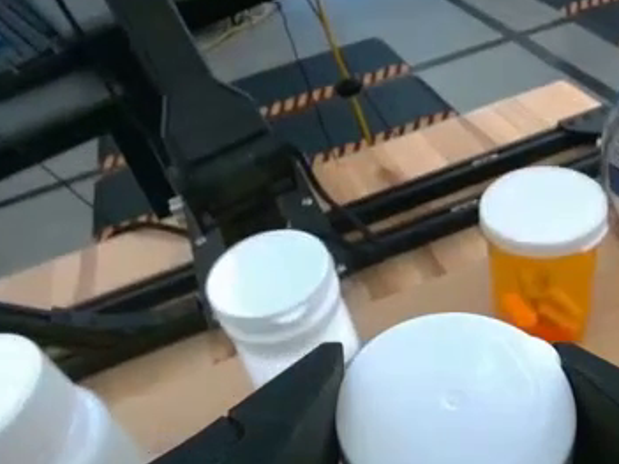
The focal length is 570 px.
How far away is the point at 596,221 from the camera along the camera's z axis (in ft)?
0.612

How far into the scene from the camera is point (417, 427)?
0.086 metres

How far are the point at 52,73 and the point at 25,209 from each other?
193.7cm

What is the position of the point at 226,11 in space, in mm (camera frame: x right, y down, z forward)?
(-109, -304, 835)

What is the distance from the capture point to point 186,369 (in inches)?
18.32

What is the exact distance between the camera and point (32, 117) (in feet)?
2.526

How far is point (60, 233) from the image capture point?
2359 millimetres

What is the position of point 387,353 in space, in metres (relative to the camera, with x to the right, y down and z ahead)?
(0.014, 0.021, 0.097)

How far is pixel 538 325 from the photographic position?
21.7 centimetres

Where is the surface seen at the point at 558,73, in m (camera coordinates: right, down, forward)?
(1.080, -0.692, 2.385)

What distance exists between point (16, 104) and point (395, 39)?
8.239ft

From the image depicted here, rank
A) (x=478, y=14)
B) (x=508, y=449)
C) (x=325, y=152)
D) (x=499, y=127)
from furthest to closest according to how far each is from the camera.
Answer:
1. (x=478, y=14)
2. (x=325, y=152)
3. (x=499, y=127)
4. (x=508, y=449)

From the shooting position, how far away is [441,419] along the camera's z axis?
8.6 cm

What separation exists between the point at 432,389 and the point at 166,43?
408mm

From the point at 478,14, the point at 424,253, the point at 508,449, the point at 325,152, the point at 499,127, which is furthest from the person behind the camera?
the point at 478,14

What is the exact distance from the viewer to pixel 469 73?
2552 millimetres

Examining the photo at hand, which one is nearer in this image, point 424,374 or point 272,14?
point 424,374

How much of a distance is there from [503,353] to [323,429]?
3.3 cm

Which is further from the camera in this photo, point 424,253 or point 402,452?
point 424,253

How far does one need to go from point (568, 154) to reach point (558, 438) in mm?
529

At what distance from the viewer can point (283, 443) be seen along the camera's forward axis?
6.8cm

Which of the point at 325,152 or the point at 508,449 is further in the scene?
the point at 325,152

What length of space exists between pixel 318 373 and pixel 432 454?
2.2cm
